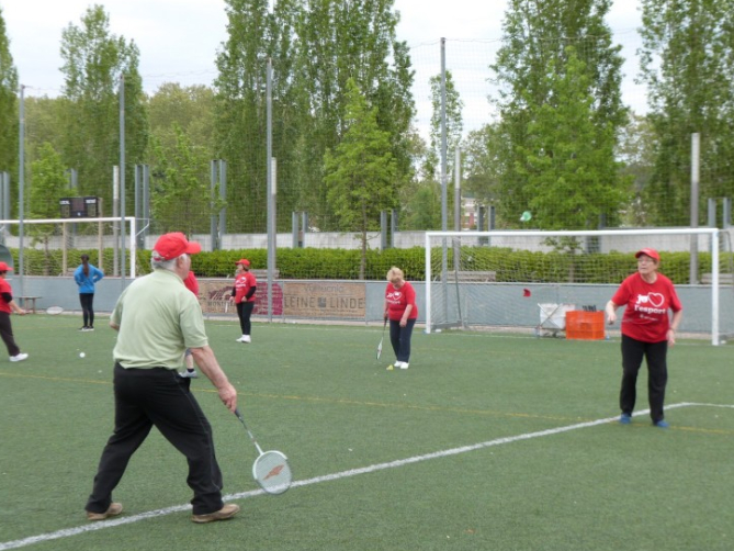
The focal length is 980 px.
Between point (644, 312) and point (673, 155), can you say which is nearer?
point (644, 312)

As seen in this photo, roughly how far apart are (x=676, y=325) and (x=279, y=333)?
15.2 meters

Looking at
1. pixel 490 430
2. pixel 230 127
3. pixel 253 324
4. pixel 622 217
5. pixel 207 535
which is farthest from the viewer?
pixel 230 127

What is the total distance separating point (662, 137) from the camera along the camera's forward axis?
3252cm

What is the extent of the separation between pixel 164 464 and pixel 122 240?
76.8ft

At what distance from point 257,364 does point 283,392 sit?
3.65 meters

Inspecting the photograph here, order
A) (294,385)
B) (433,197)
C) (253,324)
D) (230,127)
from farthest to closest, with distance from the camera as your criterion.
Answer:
1. (433,197)
2. (230,127)
3. (253,324)
4. (294,385)

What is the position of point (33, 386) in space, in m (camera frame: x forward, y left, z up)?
(13.71, 4.67, -1.56)

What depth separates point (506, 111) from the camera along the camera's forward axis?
35.7m

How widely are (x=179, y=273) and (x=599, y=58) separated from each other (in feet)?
106

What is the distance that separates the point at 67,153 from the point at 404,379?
45095 mm

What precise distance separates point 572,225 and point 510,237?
4.66 meters

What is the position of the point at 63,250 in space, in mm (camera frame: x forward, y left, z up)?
(36357, 11272, 916)

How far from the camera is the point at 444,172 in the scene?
26849mm

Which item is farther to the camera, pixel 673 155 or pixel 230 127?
pixel 230 127

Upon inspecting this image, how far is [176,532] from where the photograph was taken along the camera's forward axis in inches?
240

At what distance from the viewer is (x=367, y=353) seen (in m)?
18.9

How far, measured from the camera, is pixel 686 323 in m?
24.3

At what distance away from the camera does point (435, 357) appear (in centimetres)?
1844

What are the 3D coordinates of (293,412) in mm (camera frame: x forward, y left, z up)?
(11404, 855, -1589)

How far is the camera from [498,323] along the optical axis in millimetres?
26287

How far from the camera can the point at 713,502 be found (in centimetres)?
694

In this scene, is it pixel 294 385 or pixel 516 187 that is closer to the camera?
pixel 294 385
